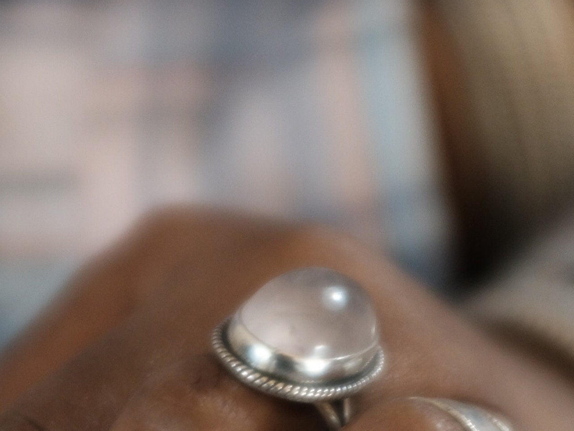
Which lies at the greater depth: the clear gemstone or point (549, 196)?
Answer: Of the clear gemstone and point (549, 196), the one sitting further away is point (549, 196).
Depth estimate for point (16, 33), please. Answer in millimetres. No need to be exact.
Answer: From the viewpoint of this photo, point (16, 33) is 275 mm away.
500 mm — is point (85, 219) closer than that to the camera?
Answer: yes
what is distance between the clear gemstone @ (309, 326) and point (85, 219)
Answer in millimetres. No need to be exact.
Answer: The straight-line distance between the clear gemstone @ (309, 326) and point (85, 219) is 109 mm.
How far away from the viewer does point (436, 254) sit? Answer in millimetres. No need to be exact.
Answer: The estimated depth of point (436, 254) from the camera is 278 mm.
